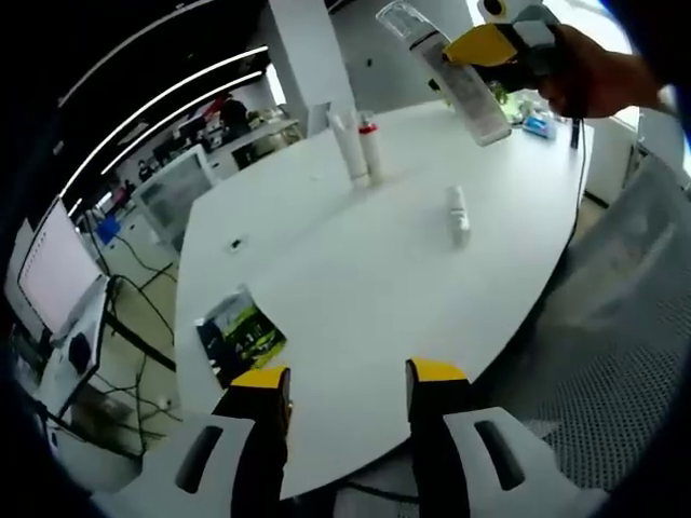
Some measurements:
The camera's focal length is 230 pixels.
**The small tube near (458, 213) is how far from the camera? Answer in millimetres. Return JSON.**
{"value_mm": 307}

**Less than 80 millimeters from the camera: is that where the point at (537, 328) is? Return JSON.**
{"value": false}

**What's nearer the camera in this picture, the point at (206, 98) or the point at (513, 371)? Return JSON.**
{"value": "point at (513, 371)"}

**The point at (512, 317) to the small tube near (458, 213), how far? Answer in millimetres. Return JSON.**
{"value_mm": 170}

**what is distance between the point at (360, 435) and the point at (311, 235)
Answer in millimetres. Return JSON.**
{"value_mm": 323}

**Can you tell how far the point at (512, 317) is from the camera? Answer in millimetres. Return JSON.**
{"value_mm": 204}

